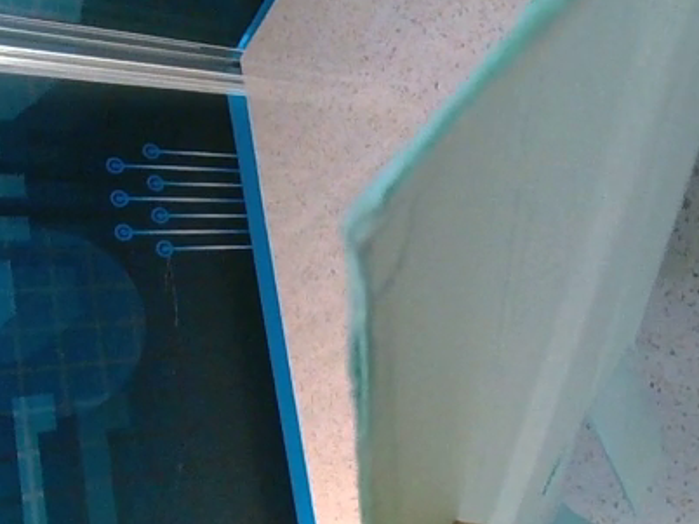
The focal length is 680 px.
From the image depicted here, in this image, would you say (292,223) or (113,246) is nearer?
(292,223)

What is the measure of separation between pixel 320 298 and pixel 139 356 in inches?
8.04

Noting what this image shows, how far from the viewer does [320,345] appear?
2.031 feet

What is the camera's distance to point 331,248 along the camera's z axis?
59.6cm

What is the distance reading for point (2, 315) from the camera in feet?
2.11

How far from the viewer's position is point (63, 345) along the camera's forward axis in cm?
65.7

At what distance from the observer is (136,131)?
757mm

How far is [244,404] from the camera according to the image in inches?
28.39

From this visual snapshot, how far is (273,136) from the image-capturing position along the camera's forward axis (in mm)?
693

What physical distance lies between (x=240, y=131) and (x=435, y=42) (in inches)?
14.98

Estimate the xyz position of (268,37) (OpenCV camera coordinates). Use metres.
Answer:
(-0.079, -0.221, 0.698)

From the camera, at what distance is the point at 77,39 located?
0.73 metres

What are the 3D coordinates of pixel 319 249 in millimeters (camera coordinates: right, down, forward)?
(-26, -10, 616)

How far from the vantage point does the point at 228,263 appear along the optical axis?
0.76m

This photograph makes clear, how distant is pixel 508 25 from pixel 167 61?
47.3 cm

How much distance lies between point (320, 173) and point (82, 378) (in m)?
0.30

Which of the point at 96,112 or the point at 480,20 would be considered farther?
the point at 96,112

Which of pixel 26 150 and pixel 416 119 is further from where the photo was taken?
pixel 26 150

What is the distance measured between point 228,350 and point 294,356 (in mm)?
97

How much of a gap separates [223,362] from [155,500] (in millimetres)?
152

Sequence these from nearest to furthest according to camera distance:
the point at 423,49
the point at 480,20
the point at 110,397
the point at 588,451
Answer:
the point at 588,451, the point at 480,20, the point at 423,49, the point at 110,397

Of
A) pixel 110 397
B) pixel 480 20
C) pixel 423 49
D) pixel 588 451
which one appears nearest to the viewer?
pixel 588 451

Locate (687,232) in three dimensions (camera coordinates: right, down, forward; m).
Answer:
(0.152, -0.014, 0.297)
